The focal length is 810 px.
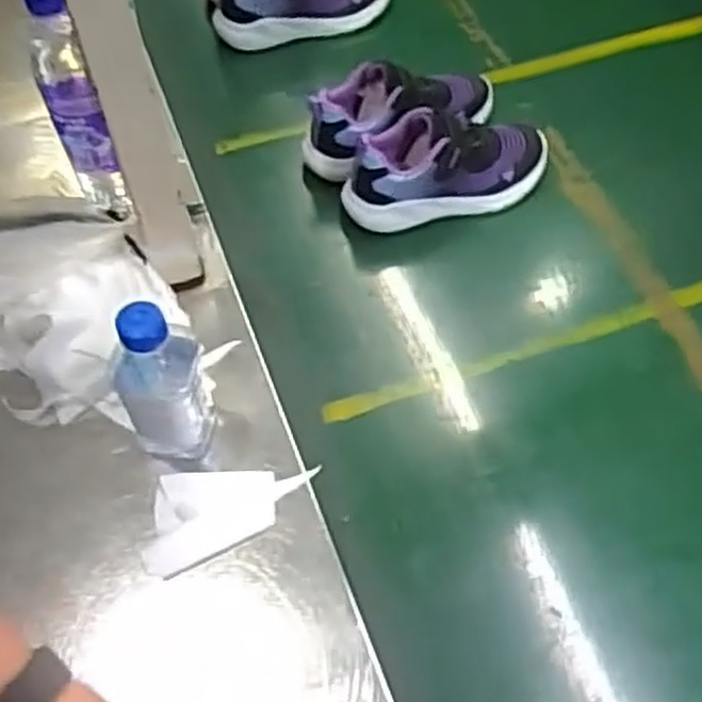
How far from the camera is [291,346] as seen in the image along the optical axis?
0.749 metres

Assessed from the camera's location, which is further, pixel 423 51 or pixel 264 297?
pixel 423 51

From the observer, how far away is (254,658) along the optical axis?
588 millimetres

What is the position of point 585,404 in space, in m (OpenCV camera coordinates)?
(0.206, 0.047, 0.707)

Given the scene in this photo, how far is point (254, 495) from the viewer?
63.3cm

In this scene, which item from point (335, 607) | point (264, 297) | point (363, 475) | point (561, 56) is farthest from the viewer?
point (561, 56)

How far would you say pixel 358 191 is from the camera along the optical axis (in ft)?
2.576

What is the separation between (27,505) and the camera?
2.162ft

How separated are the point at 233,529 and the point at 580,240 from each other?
483 mm

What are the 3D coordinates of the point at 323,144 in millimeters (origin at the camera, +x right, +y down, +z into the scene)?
(-27, -204, 817)

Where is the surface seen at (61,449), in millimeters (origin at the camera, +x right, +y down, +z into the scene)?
(-235, 80, 665)

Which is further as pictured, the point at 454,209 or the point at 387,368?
the point at 454,209

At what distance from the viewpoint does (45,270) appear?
2.250ft

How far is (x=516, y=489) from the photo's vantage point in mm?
668

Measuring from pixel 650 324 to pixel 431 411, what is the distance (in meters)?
0.220

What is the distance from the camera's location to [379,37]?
0.951m

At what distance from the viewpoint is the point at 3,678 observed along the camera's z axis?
400 mm

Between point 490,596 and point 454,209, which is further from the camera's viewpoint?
point 454,209

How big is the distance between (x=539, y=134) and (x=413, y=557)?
459mm

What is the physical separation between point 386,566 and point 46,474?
284 millimetres

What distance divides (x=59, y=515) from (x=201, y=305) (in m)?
0.223

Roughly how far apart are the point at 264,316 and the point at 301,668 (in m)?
0.327

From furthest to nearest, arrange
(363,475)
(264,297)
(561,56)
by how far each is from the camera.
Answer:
(561,56)
(264,297)
(363,475)
